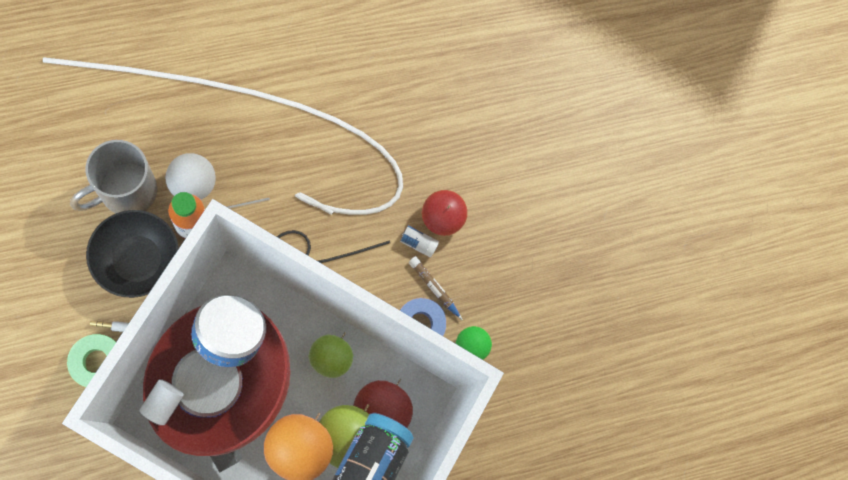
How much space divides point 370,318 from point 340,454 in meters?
0.171

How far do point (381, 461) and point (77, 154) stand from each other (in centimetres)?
61.6

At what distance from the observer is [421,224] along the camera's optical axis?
1.383 metres

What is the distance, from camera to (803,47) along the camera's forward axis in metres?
1.538

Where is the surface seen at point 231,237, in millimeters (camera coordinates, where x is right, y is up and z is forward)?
(-244, 3, 1214)

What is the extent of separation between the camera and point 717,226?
4.757 feet

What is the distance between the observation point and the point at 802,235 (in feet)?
4.814

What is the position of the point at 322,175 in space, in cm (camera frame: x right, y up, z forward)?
(-14.6, 9.3, 137.8)

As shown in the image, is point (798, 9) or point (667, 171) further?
point (798, 9)

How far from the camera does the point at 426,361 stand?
127.2 centimetres

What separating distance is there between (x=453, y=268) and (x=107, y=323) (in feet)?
1.581

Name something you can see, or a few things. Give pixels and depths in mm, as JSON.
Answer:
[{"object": "ball", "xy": [475, 341], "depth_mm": 1307}, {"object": "jar", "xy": [376, 451], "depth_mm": 1115}]

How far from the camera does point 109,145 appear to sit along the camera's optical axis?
49.13 inches

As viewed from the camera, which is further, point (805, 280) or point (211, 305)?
point (805, 280)

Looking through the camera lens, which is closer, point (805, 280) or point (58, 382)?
point (58, 382)

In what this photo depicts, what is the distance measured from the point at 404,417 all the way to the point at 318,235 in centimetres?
29.0

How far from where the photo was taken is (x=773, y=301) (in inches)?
56.58

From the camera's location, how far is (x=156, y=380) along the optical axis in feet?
3.958
